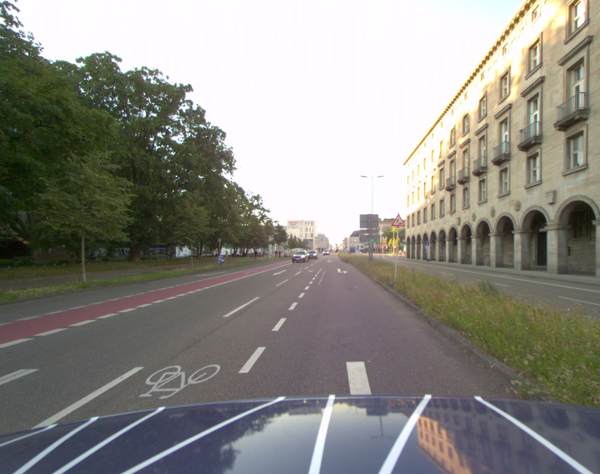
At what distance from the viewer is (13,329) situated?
7.39 m

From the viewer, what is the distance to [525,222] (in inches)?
798

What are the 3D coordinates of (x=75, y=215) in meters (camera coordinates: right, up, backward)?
(-10.36, 0.91, -14.79)

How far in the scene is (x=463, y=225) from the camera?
30.7 meters

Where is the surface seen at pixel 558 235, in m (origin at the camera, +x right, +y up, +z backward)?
(17.04, 0.11, -16.80)

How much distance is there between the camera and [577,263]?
61.9 ft

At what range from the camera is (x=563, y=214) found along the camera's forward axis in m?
16.6

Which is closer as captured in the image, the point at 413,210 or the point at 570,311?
the point at 570,311

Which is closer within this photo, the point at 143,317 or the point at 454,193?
the point at 143,317

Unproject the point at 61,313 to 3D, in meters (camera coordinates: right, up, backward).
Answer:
(-6.93, -2.30, -9.15)

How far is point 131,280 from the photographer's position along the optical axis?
18.0 m

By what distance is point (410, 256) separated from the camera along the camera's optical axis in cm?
5616

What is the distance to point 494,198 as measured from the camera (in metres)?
24.5

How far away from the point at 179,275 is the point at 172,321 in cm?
1458

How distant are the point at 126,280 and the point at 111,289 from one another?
382 centimetres

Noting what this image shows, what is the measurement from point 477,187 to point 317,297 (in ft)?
85.4

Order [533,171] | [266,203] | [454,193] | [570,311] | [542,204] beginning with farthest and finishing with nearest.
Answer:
[266,203], [454,193], [533,171], [542,204], [570,311]

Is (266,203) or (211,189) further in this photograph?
(266,203)

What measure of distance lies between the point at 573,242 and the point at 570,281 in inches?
315

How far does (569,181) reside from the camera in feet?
52.8

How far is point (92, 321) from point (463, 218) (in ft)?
110

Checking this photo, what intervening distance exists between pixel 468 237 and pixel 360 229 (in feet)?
44.7

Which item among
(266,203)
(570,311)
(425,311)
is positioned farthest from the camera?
(266,203)
